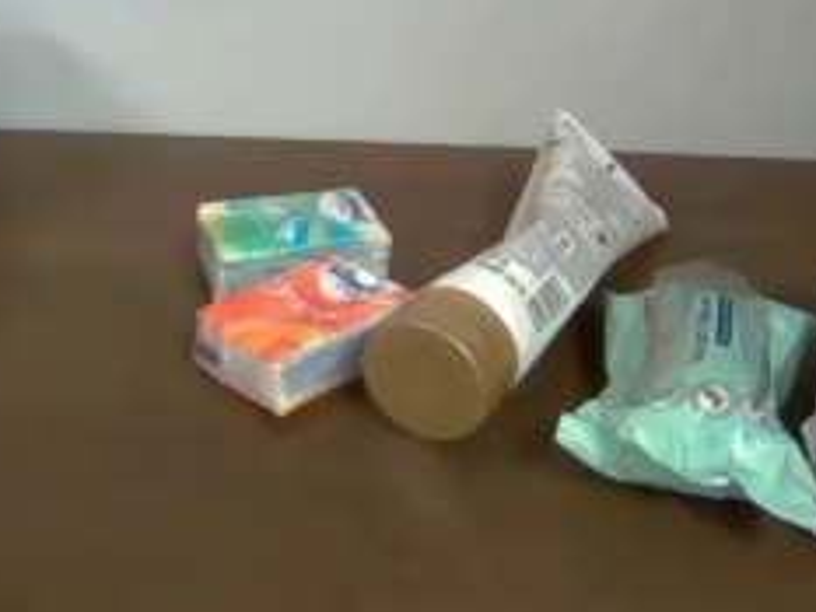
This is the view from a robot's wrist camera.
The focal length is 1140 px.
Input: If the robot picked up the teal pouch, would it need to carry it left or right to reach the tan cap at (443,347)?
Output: left
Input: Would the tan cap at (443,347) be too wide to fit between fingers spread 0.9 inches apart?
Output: yes
